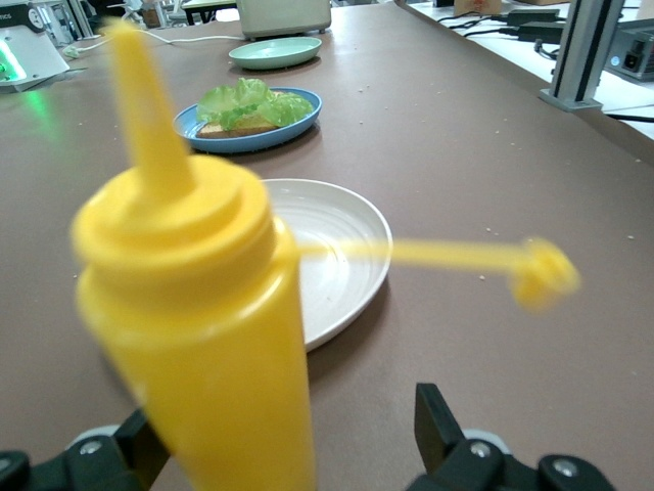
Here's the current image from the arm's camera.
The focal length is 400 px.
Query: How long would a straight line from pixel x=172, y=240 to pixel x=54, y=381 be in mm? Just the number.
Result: 225
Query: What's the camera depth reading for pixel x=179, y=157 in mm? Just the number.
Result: 72
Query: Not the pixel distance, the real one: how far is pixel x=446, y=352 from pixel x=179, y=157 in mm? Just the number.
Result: 190
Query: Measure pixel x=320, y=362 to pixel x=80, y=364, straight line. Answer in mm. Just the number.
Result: 148
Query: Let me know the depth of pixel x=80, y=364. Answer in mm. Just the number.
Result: 239
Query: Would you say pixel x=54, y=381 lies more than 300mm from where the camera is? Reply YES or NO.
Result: NO
